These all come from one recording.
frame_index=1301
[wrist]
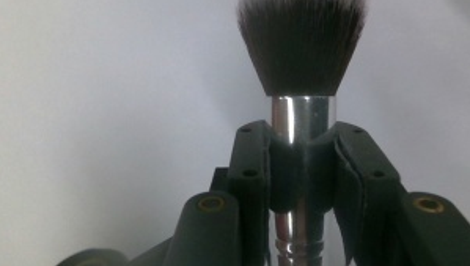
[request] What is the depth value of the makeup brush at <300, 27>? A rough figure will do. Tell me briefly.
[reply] Looks like 7 cm.
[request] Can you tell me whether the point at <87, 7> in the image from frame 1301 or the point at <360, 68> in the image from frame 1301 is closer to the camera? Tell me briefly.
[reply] Should be the point at <360, 68> in the image from frame 1301.
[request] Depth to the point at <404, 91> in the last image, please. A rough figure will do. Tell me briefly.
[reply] About 15 cm from the camera.
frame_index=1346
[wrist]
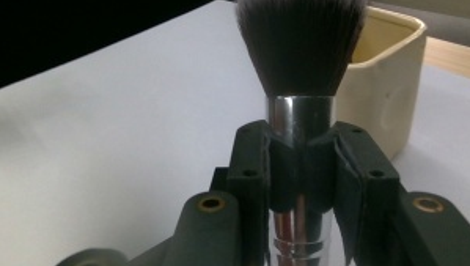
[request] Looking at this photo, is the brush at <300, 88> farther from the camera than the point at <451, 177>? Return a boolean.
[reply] False
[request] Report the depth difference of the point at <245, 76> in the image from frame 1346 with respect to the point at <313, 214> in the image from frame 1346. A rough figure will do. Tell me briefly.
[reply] 33 cm.
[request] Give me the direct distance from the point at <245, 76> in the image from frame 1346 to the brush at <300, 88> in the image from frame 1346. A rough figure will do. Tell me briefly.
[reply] Looks like 35 cm.
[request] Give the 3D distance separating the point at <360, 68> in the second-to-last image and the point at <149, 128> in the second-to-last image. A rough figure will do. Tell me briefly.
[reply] I'd say 11 cm.
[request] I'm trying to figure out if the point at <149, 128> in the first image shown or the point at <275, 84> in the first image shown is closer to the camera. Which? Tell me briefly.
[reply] the point at <275, 84> in the first image shown
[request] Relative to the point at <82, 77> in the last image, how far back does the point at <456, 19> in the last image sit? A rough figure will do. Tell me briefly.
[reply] Approximately 78 cm.
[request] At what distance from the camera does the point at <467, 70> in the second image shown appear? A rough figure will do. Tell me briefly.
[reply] That's 37 cm.
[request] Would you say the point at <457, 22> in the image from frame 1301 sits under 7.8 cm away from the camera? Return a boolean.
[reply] False
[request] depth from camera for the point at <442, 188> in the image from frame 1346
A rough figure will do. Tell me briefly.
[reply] The camera is 24 cm from the point at <442, 188> in the image from frame 1346.
